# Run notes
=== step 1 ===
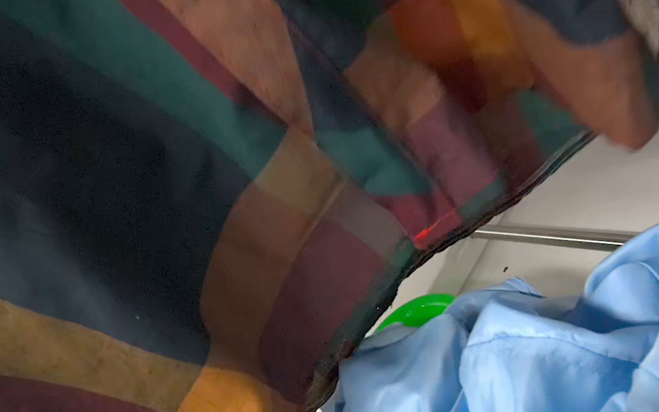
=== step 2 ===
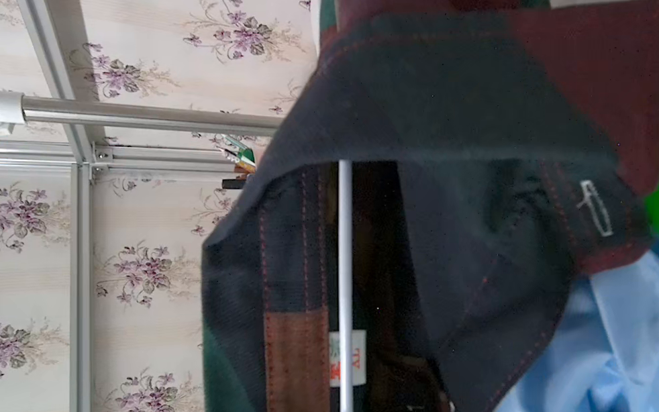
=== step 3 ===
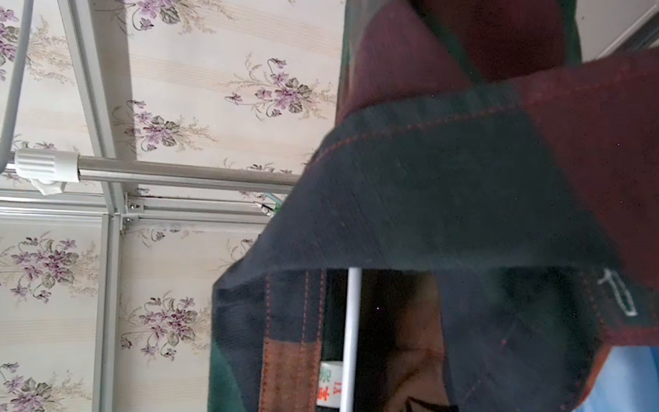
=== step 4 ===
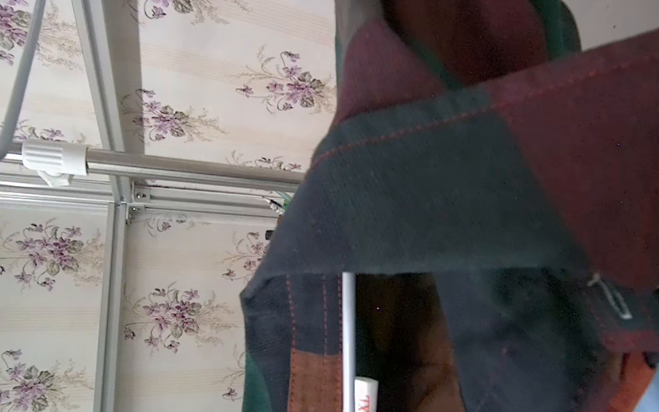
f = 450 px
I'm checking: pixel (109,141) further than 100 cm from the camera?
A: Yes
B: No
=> B
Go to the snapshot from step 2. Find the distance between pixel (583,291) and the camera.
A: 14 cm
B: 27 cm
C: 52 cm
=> A
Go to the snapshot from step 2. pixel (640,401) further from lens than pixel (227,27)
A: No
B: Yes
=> A
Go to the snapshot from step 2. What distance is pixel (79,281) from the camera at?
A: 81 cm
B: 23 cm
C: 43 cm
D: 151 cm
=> A
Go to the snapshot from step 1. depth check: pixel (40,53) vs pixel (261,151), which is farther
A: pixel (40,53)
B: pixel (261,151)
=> B
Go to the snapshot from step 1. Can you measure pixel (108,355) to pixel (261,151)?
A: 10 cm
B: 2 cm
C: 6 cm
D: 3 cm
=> A
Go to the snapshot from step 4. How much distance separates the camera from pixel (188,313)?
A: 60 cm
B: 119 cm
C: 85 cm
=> C
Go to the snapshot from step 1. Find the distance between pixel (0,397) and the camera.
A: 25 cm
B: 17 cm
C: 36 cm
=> B
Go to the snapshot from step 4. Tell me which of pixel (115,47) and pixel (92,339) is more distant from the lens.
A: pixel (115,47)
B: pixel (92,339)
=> B
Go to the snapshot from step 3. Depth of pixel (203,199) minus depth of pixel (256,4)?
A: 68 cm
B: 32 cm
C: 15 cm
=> B
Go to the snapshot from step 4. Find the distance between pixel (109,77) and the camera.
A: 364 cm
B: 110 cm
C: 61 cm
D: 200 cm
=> C
